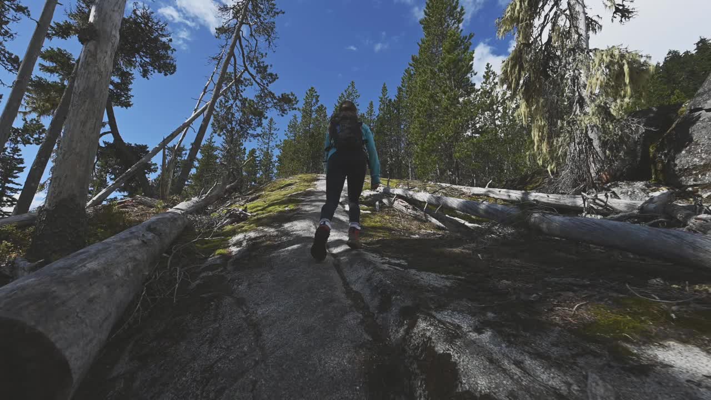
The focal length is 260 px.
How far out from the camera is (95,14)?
15.4 feet

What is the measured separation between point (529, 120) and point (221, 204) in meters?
12.5

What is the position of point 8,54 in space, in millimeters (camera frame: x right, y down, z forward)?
(-12026, -5055, 9086)

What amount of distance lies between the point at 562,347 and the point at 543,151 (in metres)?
9.86

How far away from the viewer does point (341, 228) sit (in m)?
5.09

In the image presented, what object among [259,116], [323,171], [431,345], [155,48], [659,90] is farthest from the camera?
[323,171]

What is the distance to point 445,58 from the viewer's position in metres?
21.1

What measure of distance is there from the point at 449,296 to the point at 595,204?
4.98 meters

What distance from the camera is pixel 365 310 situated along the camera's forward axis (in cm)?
219

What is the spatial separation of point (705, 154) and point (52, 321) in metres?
10.6

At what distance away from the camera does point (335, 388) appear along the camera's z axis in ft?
4.86

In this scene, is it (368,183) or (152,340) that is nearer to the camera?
(152,340)

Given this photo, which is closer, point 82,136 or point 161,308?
point 161,308

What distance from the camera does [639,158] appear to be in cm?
739

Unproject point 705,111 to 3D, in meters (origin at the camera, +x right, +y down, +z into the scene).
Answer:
(8.17, -2.06, 6.12)

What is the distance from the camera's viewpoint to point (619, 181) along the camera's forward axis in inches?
290

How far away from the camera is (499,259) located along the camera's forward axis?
3.26m

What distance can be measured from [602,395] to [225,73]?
52.1 feet

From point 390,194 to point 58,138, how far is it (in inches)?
477

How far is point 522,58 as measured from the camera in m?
8.91

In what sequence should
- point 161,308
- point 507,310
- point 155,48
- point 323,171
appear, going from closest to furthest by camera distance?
point 507,310 < point 161,308 < point 155,48 < point 323,171

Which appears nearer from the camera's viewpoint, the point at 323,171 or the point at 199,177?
the point at 199,177

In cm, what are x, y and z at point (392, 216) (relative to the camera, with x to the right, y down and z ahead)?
(97, 44, 681)
